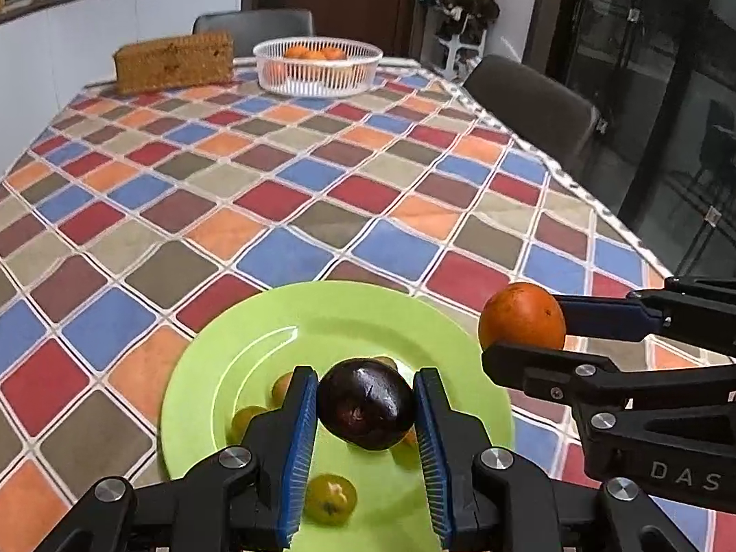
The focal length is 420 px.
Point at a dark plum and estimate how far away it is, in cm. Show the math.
Location: (363, 402)
Edges: (345, 440), (387, 365)
Apparent span = sqrt((387 - 345)**2 + (440 - 365)**2) = 86 px
Real span ~ 2.3 cm
Distance = focal length * real span / apparent span = 420 * 2.3 / 86 = 11.2 cm
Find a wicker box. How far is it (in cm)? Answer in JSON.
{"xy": [177, 62], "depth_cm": 71.6}
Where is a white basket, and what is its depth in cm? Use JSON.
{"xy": [291, 77], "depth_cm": 72.7}
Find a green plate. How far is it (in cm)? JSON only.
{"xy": [318, 325], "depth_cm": 30.7}
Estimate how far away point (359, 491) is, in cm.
22.1
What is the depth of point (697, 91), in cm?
95.4
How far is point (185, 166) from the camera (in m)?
0.50
